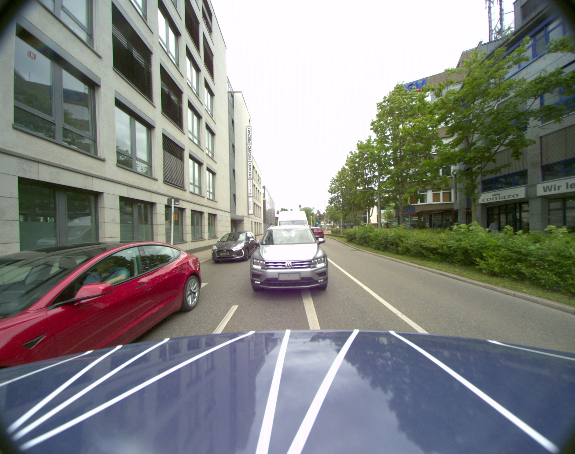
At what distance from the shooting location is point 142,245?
926cm

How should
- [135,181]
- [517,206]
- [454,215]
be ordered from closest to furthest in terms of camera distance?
1. [135,181]
2. [517,206]
3. [454,215]

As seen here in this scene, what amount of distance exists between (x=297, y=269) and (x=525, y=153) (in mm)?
18504

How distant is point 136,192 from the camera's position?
320 inches

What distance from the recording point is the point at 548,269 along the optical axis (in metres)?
4.32

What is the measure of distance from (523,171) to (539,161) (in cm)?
96

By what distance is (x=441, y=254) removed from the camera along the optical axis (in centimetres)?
744

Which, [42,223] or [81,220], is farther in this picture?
[81,220]

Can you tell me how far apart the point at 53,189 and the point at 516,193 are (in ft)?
75.0

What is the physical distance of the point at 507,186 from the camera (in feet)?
46.7

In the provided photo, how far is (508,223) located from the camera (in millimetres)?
17115

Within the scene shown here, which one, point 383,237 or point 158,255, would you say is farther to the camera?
point 383,237

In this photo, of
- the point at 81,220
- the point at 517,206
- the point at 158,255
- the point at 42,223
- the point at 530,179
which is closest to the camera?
the point at 158,255

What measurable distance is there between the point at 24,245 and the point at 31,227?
0.46 m

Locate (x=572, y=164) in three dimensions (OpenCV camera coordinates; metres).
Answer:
(15.37, -3.51, 10.96)

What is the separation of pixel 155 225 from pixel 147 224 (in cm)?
35

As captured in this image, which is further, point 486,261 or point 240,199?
point 240,199

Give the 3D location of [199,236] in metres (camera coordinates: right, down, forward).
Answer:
(-6.43, 0.52, 14.61)

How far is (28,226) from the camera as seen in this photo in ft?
16.1

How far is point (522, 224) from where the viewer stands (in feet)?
54.7

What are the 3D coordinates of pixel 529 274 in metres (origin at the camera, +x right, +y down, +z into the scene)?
(5.73, 1.07, 4.80)

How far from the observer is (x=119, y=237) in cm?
743

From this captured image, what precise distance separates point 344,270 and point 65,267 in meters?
7.47
